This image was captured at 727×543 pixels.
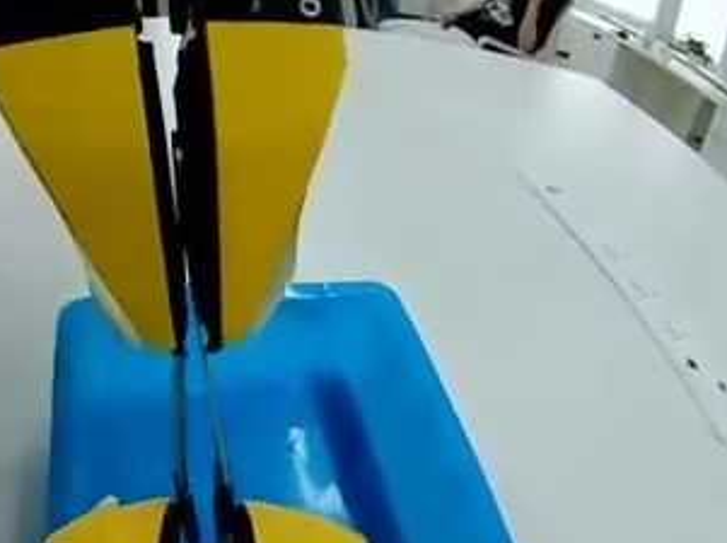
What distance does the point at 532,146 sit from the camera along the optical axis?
1.702ft

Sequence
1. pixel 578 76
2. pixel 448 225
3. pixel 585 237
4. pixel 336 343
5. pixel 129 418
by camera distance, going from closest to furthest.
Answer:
pixel 129 418
pixel 336 343
pixel 448 225
pixel 585 237
pixel 578 76

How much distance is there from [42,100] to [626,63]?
325.0 centimetres

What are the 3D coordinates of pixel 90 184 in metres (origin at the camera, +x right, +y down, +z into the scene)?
(-0.035, -0.012, 0.059)

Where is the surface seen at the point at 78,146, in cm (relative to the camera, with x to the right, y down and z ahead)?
(-3.6, -1.7, 5.7)

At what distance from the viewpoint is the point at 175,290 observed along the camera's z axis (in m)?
0.070

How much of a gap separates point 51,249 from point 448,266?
0.230m

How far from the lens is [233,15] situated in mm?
64

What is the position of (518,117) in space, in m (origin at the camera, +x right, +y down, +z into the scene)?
(0.195, -0.180, 0.582)

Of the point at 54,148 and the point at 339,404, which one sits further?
the point at 339,404

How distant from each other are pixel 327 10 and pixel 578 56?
3.499 metres

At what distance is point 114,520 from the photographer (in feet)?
0.267

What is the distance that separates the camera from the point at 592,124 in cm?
66.8

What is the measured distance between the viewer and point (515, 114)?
591 millimetres

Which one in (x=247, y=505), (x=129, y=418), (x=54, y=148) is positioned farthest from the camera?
(x=129, y=418)

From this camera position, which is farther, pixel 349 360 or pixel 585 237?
pixel 585 237

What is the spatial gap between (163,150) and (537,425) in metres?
0.222

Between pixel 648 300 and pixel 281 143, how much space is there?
1.199ft

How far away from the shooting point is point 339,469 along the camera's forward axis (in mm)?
186

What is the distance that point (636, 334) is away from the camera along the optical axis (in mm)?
312

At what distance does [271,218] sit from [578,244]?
35.9cm

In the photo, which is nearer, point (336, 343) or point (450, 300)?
point (336, 343)

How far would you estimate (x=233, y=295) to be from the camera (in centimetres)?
7.3
